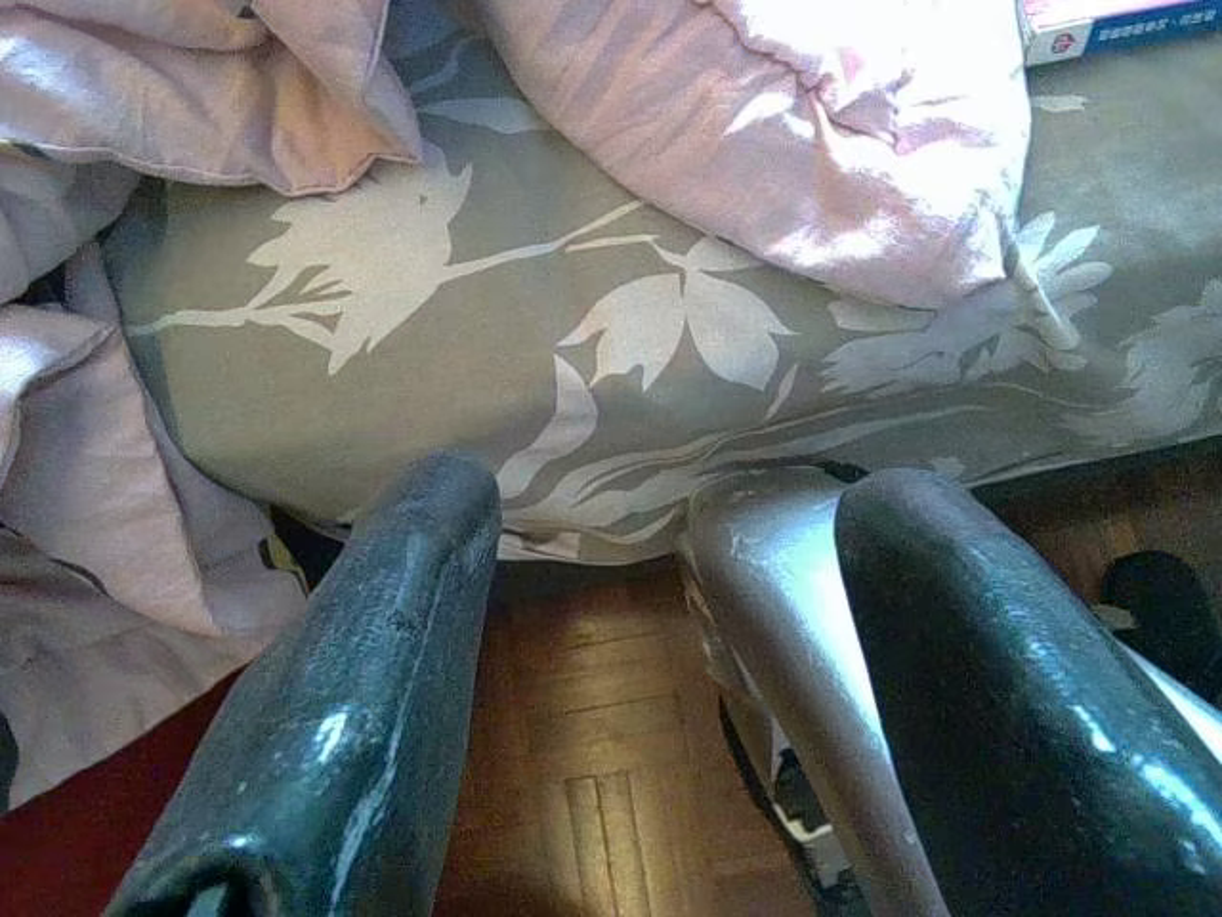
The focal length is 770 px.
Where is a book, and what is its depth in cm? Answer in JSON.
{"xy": [1062, 37], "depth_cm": 23.2}
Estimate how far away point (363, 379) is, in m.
0.261
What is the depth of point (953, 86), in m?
0.219
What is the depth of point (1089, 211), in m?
0.243
